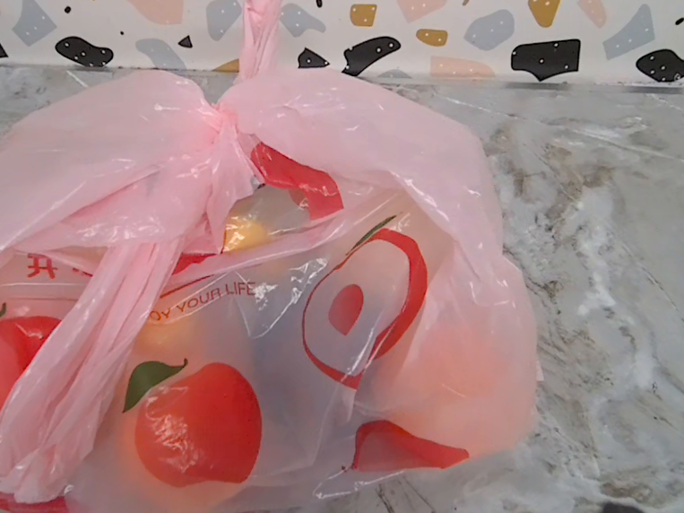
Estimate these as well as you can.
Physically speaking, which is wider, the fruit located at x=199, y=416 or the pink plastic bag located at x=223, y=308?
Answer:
The pink plastic bag.
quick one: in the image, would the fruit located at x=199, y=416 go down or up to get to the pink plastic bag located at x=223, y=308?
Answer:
Up.
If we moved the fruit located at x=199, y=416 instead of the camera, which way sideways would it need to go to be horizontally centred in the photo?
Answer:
Right.
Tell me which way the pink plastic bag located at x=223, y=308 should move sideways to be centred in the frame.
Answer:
Right.
